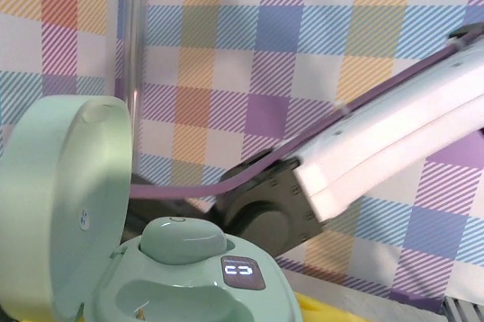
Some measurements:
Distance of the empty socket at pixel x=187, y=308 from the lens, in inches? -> 2.7 in
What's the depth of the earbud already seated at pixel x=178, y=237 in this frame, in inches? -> 3.3 in
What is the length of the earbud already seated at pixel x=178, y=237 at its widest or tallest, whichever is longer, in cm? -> 2.1 cm
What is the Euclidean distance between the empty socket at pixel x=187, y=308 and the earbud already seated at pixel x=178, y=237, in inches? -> 0.7 in
